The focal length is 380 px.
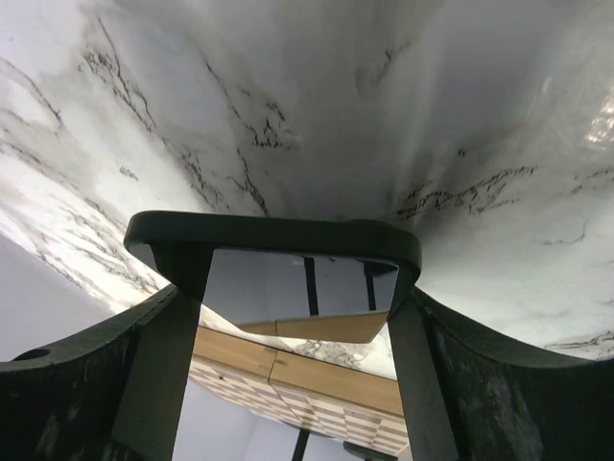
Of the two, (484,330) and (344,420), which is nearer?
(484,330)

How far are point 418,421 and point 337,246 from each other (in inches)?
2.27

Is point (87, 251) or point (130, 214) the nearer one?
point (130, 214)

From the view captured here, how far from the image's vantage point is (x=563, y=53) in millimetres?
66

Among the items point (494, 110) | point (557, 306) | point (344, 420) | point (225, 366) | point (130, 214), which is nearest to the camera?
point (494, 110)

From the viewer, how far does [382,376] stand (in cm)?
27.8

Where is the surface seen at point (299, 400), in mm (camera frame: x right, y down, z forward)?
(-8, 144, 322)

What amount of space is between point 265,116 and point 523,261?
91 mm

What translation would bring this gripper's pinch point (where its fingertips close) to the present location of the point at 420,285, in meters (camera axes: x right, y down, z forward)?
(0.050, 0.002, 0.001)

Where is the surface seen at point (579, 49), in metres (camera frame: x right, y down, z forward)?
(0.047, -0.032, 0.065)

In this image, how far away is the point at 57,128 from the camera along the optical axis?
0.133m

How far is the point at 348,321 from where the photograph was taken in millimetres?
147

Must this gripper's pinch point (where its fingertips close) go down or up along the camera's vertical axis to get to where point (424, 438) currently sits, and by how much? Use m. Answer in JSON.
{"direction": "down", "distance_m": 0.035}

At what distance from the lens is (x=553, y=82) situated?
0.232 ft

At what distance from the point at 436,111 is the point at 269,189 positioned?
61 mm

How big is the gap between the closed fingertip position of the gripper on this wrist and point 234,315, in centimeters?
3.4

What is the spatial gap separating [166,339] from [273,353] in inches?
7.77

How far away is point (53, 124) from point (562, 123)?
15.4cm

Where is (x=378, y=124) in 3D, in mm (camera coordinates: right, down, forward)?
(17, -26, 91)

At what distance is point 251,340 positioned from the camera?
0.301 metres

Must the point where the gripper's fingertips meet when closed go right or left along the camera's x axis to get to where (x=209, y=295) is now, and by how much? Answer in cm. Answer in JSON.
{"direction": "left", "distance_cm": 2.9}

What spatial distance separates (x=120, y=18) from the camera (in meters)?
0.087

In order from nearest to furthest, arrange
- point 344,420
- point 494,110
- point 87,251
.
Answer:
point 494,110 < point 87,251 < point 344,420

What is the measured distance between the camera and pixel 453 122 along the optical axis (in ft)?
0.277

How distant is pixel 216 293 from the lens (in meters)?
0.129

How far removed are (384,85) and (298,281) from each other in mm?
56

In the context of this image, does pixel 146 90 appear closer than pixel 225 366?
Yes
